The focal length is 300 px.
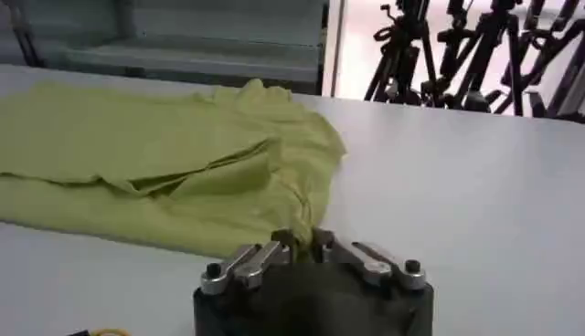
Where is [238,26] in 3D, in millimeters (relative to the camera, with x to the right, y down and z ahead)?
(-240, -609, 1248)

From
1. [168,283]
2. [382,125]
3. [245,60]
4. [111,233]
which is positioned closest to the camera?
[168,283]

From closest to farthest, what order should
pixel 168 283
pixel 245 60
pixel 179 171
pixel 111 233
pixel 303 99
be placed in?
pixel 168 283 → pixel 111 233 → pixel 179 171 → pixel 303 99 → pixel 245 60

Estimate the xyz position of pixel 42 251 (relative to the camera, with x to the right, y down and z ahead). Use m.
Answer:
(-0.176, 0.054, 0.208)

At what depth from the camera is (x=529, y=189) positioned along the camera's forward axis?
30.1cm

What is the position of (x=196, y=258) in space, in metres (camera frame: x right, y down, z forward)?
(-0.068, 0.059, 0.209)

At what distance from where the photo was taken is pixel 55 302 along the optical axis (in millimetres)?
176

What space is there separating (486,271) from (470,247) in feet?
0.074

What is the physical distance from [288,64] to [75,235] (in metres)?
0.861

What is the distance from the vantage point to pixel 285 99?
1.613 feet

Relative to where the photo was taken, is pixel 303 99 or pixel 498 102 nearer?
pixel 303 99

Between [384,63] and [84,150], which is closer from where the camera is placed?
[84,150]

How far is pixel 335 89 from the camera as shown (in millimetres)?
1295

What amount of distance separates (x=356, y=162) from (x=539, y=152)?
0.242m

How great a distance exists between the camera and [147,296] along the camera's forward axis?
0.182 m

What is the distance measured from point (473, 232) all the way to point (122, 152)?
1.152 ft

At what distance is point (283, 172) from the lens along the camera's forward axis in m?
0.308

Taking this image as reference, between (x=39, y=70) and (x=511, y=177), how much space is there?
0.820m

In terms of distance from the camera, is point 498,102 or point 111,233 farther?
point 498,102

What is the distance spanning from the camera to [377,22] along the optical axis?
3.832ft

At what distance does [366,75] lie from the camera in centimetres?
130.1

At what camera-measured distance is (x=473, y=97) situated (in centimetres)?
101.3

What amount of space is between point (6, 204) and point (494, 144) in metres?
0.515
